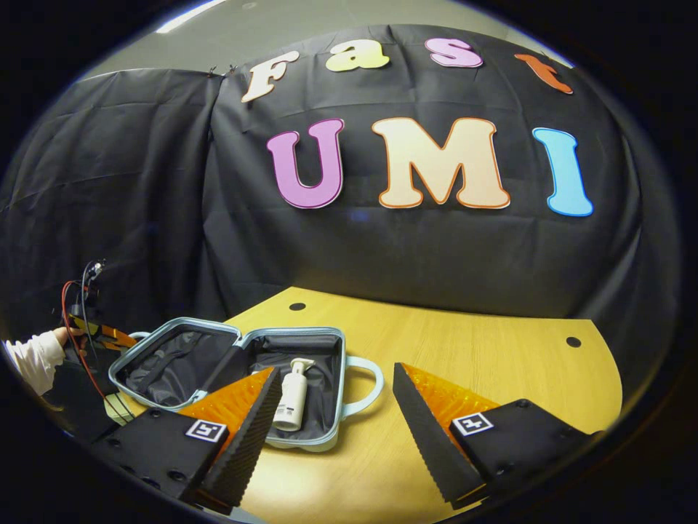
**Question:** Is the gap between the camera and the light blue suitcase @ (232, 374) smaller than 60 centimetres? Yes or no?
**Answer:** Yes.

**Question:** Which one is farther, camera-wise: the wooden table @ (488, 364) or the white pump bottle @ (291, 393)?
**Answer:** The wooden table.

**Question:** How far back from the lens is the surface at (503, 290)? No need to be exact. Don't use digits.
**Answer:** Fifty-nine centimetres.

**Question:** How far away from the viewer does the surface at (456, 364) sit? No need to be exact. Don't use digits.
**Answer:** Forty-five centimetres.

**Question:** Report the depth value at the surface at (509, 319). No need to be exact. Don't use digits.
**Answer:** Fifty-nine centimetres.

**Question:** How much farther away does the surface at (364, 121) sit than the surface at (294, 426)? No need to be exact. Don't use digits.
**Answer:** Thirty-five centimetres.

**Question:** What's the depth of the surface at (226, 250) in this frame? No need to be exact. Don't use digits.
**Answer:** Ninety-five centimetres.

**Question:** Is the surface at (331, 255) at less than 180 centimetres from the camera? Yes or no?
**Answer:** Yes.

